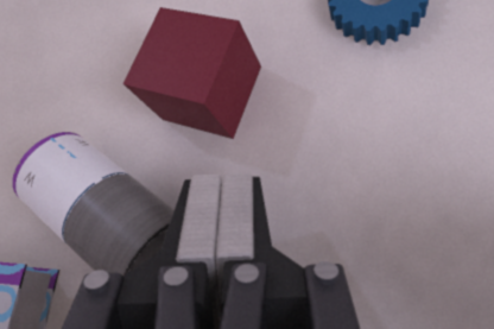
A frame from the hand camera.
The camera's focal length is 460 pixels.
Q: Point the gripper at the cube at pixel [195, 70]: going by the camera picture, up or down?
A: up
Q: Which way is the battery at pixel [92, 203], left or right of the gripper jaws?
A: left
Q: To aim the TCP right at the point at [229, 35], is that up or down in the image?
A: up
